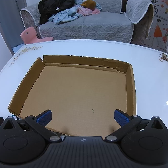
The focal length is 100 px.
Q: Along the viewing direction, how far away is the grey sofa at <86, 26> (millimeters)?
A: roughly 915 millimeters
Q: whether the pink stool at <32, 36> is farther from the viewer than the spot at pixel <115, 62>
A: yes
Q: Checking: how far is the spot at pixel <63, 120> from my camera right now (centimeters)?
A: roughly 22.5 centimeters
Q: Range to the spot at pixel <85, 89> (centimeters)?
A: roughly 27.4 centimeters
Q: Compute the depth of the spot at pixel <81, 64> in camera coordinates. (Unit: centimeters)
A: roughly 32.1 centimeters
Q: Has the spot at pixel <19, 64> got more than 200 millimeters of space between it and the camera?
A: yes
